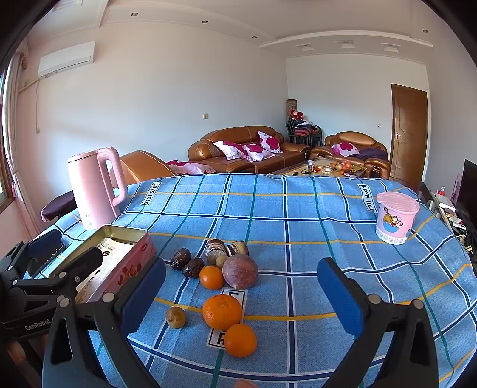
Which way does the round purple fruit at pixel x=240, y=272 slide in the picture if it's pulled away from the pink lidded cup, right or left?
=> Left
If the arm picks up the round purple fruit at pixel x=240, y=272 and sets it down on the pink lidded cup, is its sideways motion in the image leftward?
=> No
